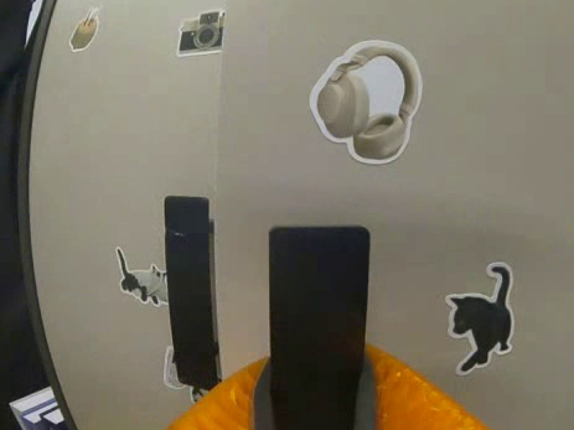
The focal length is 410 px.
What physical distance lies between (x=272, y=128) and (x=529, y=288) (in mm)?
128

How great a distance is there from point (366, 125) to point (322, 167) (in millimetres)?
24

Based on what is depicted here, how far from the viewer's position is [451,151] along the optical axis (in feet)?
0.452

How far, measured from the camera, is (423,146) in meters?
0.140

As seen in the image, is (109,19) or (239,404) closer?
(239,404)

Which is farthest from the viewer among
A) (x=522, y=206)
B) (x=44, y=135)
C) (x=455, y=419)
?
(x=44, y=135)

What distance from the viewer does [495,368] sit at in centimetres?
14.2

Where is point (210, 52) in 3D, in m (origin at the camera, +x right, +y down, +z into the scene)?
(-0.036, -0.084, 0.166)

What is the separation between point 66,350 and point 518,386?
25.3 centimetres

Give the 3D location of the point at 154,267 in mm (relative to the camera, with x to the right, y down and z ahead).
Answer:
(-64, 29, 181)

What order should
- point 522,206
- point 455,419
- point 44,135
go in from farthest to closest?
point 44,135
point 522,206
point 455,419

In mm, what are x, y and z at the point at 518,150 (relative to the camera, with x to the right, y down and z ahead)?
(89, -27, 133)

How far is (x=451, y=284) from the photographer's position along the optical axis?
14.3 centimetres

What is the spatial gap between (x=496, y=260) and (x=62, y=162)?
0.222 meters

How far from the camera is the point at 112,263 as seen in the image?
19.3cm

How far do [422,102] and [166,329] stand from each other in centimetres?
16.4

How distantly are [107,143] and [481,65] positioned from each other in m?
0.180

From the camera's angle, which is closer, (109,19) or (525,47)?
(525,47)

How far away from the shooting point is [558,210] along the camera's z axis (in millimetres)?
132

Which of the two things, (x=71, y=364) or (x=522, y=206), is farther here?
(x=71, y=364)

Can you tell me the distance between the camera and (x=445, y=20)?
0.430 ft

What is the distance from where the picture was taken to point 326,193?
146 millimetres

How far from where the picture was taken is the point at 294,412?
0.120 meters
